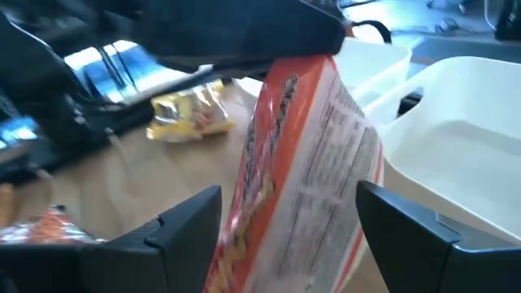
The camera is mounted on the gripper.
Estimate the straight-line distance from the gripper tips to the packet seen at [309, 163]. The packet seen at [309, 163] is 0.015 m away.
